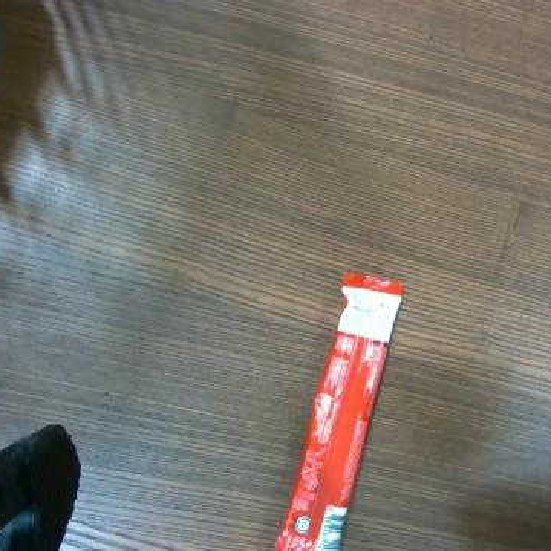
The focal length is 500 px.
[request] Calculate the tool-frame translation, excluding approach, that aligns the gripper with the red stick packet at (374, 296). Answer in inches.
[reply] Shift 1.0 inches to the right and 1.9 inches down.
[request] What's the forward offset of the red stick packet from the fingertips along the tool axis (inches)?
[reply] Estimated 6.0 inches.
